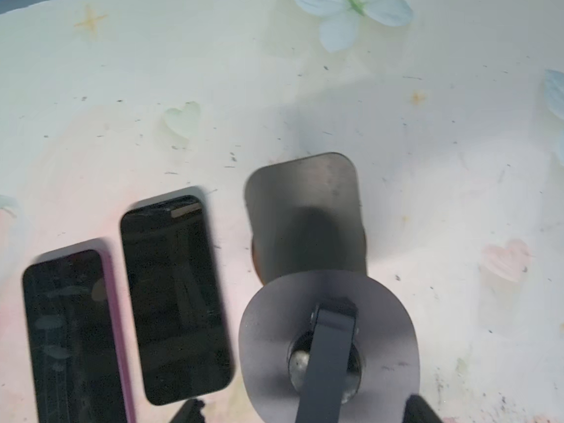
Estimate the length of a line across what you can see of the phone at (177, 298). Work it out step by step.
Physical span: about 7.3 cm
Edges: (132, 306), (219, 292)
Span in the image = sqrt((219 - 132)^2 + (306 - 292)^2) = 88 px
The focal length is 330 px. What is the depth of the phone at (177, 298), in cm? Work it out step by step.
Distance from the camera = focal length * physical span / span in the image = 330 * 7.3 / 88 = 27.4 cm
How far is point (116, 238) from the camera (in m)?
0.286
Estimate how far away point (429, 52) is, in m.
0.302
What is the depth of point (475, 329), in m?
0.262
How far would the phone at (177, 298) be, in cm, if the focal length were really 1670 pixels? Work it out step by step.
Distance from the camera = focal length * physical span / span in the image = 1670 * 7.3 / 88 = 138.5 cm
